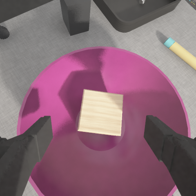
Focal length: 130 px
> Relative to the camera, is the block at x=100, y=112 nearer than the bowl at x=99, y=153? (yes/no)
yes
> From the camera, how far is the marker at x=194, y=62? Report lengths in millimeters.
225 mm
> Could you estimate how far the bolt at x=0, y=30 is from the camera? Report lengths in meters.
0.189 m
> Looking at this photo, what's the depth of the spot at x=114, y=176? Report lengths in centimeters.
15.4 cm
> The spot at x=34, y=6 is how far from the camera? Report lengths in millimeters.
491 mm
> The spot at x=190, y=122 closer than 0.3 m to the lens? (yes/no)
yes
